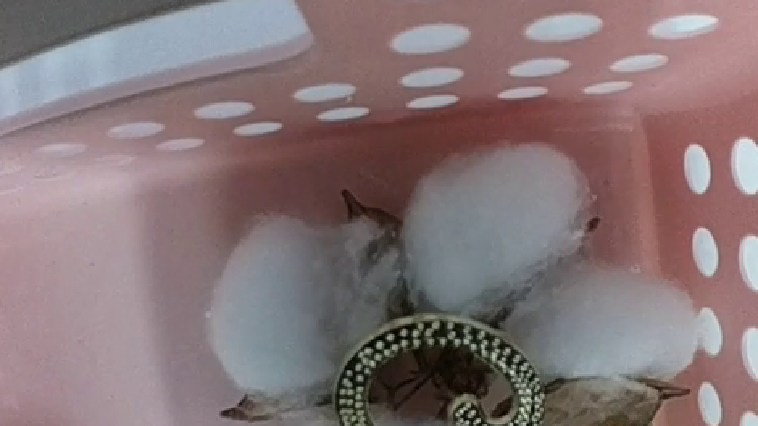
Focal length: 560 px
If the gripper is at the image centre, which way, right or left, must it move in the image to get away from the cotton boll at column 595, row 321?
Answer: left
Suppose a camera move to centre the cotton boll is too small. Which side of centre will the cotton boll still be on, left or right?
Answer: right
